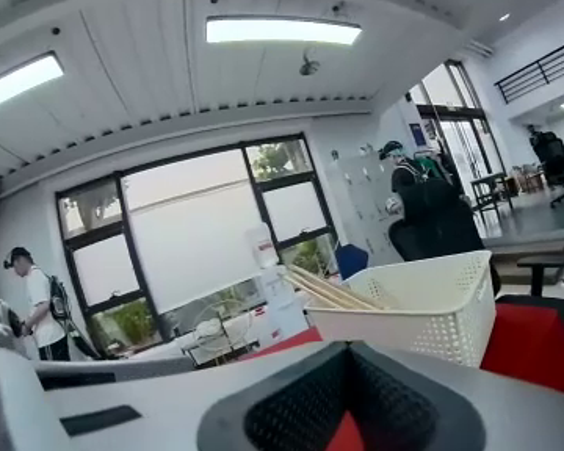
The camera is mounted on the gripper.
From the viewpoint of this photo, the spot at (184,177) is 323 centimetres away.
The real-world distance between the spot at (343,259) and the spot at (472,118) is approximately 478 centimetres.
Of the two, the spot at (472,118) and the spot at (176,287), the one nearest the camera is the spot at (176,287).
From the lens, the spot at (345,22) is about 153 centimetres away.
